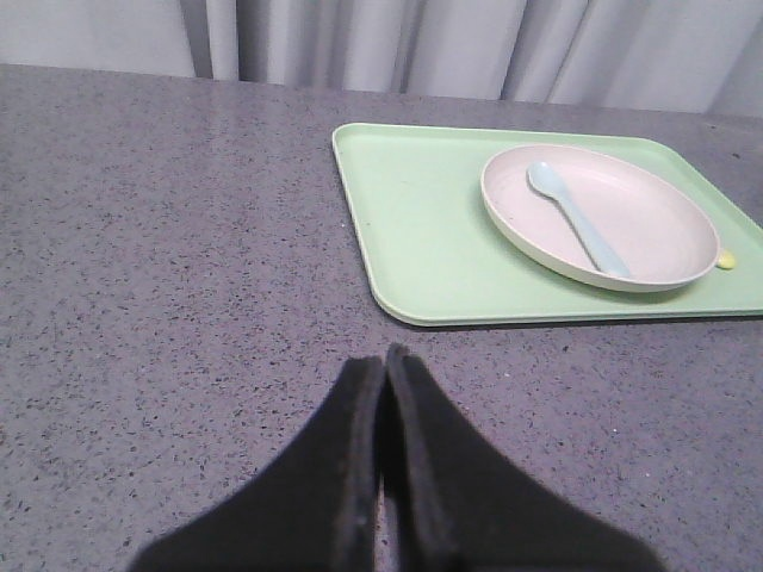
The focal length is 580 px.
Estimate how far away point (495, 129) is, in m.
0.64
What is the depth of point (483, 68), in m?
0.68
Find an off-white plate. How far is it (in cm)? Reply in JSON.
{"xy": [663, 237], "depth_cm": 50.5}
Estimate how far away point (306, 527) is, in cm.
6.3
